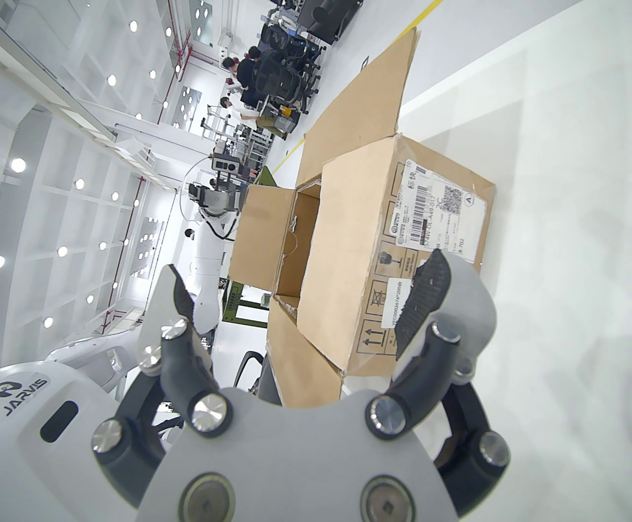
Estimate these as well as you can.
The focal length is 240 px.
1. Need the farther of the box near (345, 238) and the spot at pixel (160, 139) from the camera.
spot at pixel (160, 139)
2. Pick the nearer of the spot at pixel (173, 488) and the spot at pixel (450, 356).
spot at pixel (173, 488)
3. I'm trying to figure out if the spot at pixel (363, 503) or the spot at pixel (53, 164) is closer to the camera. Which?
spot at pixel (363, 503)
